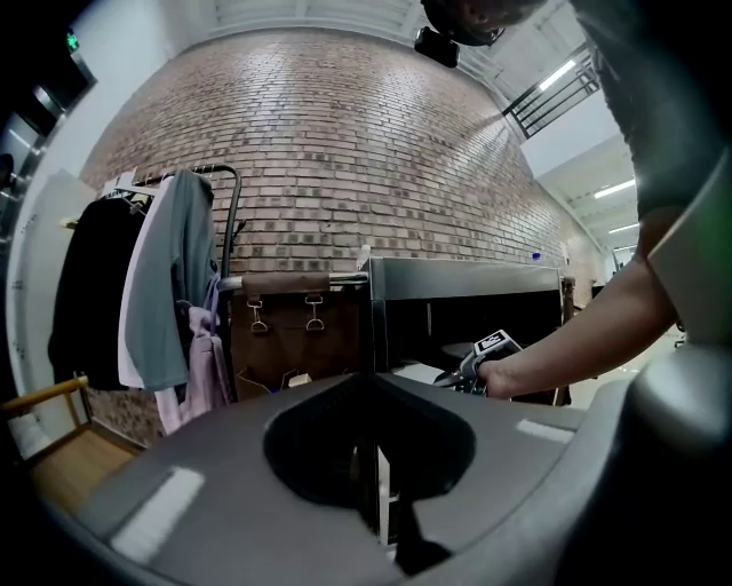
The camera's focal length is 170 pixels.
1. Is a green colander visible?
no
